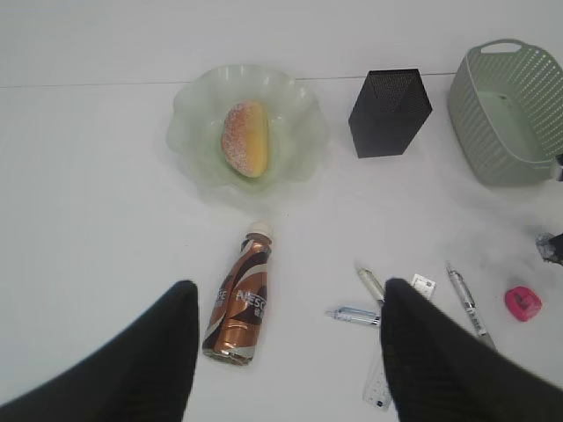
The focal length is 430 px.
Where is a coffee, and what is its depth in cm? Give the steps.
Location: (242, 303)
Endpoints: (224, 362), (262, 227)
Apparent size = √((262 − 224)² + (362 − 227)²) = 140 px
Physical size ≈ 15.9 cm
Depth = focal length × physical size / apparent size = 430 × 15.9 / 140 = 48.8 cm
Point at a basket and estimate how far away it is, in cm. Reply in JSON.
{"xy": [515, 119], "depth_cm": 71.1}
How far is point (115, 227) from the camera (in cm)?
55.9
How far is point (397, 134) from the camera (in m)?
0.602
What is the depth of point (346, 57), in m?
0.739
